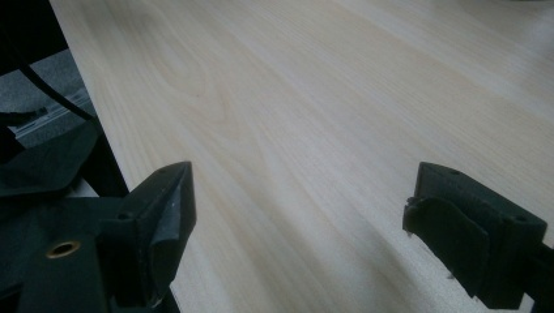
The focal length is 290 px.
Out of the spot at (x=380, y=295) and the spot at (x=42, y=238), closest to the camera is the spot at (x=380, y=295).
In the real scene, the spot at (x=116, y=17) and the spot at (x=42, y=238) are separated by 18.5 centimeters, point to point.
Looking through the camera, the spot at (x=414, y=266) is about 11.3 centimeters away.
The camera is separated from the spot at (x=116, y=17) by 24.3 centimeters.
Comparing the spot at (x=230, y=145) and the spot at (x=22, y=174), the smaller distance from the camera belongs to the spot at (x=230, y=145).
